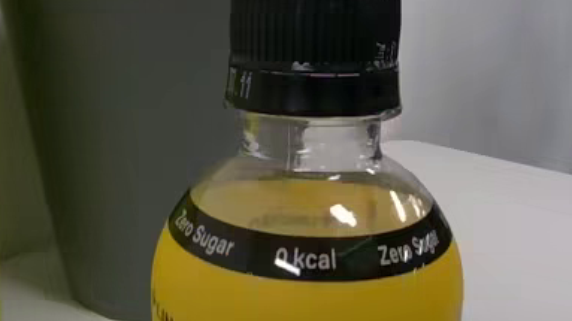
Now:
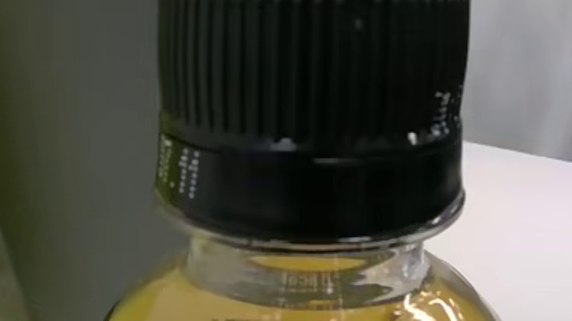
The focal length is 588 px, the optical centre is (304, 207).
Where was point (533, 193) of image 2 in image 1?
[536, 201]
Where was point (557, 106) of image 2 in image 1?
[568, 126]
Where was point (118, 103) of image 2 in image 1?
[165, 94]
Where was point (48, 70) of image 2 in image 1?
[107, 64]
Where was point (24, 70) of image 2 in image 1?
[87, 64]
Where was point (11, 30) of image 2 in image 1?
[78, 29]
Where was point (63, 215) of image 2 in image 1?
[110, 192]
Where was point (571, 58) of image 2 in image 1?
out of view
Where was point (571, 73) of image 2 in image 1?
out of view
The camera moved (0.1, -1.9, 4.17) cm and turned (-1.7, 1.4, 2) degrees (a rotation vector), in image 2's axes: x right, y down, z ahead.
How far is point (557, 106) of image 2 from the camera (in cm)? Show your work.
Match in image 1: (568, 126)
Lens distortion: small
With the camera's turn undone = (568, 126) rotated by (1.7, -1.4, -2) degrees = (549, 100)
Parallax in x = 549 - 557 = -8 px, too small to triangulate
Estimated depth ≈ 128.9 cm
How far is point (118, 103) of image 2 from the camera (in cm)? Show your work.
Match in image 1: (165, 94)
Lens distortion: small
With the camera's turn undone = (165, 94) rotated by (1.7, -1.4, -2) degrees = (145, 80)
Parallax in x = 145 - 118 = 27 px
Pixels from centre = 145 - 304 = -159 px
Depth = (focal length × move right - pixels from centre × move ahead) / parallax = (588 × 0.1 - (-159) × 4.17) / 27 = (58.8 - (-663.03)) / 27 = 721.83 / 27 = 26.7 cm
